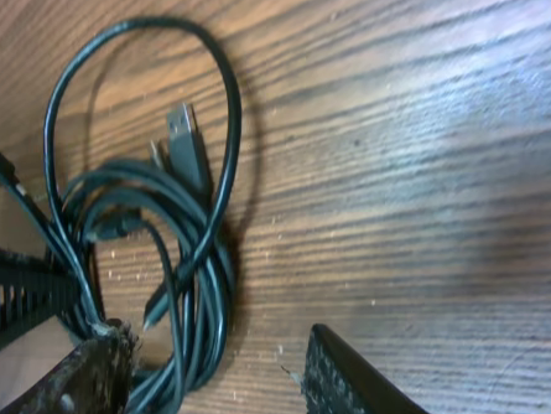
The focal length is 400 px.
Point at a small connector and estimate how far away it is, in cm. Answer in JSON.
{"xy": [190, 167], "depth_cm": 17.2}
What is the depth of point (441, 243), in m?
0.125
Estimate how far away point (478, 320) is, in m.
0.121
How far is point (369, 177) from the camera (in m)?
0.135
